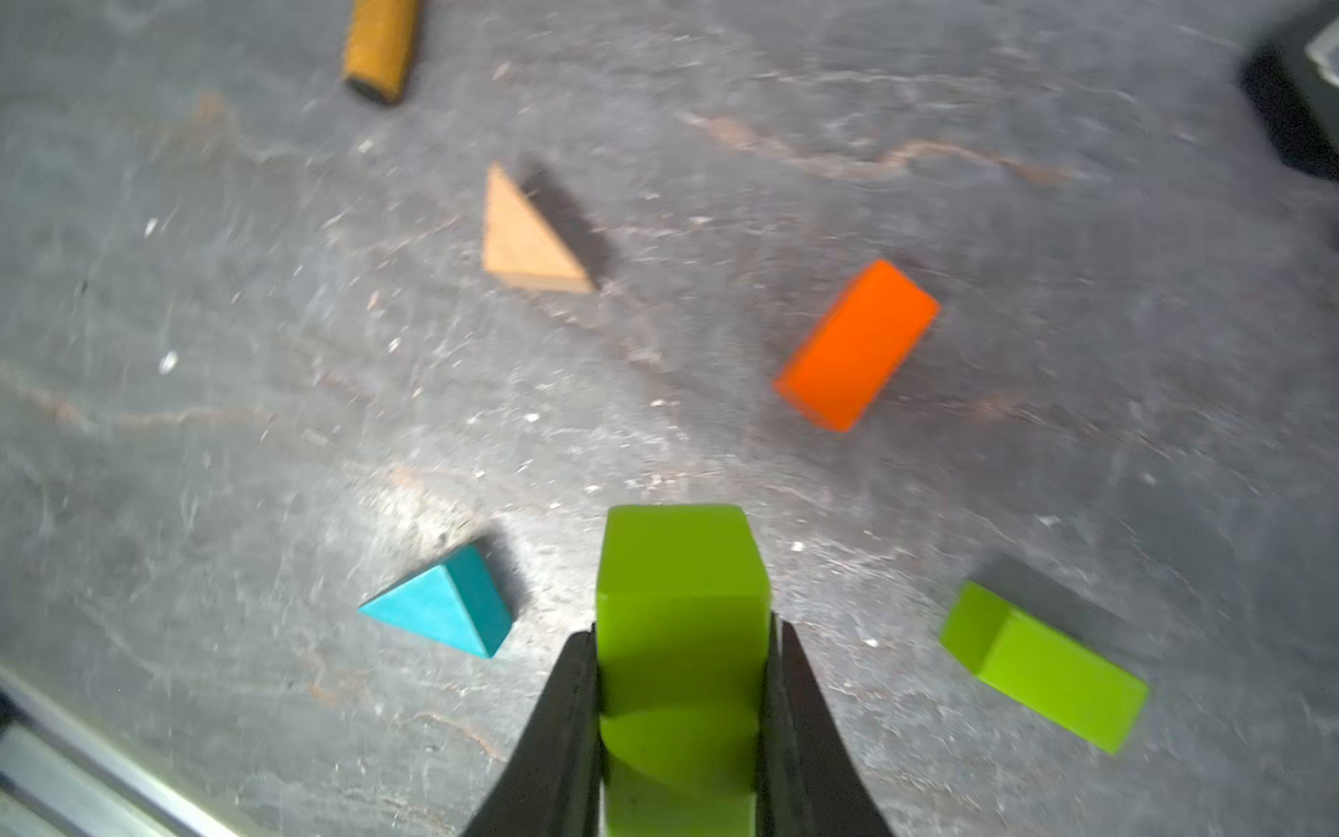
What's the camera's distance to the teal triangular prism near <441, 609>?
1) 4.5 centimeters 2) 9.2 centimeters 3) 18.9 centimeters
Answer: 3
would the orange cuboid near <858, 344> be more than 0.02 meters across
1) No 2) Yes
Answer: 2
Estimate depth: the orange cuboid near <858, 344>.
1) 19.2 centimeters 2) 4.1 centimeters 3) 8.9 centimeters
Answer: 1
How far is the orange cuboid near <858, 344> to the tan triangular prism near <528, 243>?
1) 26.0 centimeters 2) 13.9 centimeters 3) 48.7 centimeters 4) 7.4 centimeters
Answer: 2
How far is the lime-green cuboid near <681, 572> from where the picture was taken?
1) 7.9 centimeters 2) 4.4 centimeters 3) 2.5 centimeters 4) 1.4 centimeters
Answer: 1
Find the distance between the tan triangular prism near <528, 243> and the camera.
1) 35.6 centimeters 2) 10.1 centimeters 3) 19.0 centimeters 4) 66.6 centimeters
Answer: 3
